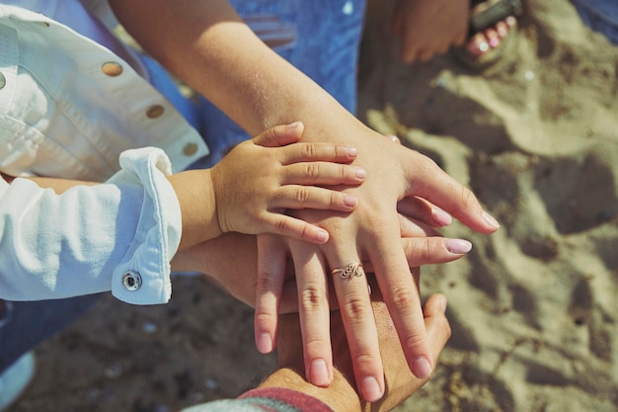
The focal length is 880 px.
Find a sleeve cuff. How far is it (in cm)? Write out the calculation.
Pixel: (149, 230)
Edges: (145, 303), (151, 147)
Span in the image = √((151 − 145)² + (303 − 147)²) = 156 px
Actual span ≈ 10.3 cm
Distance from the camera = focal length × actual span ÷ span in the image = 880 × 10.3 ÷ 156 = 58.1 cm
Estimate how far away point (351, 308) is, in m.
0.585
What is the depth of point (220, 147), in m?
0.782
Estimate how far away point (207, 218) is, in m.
0.604
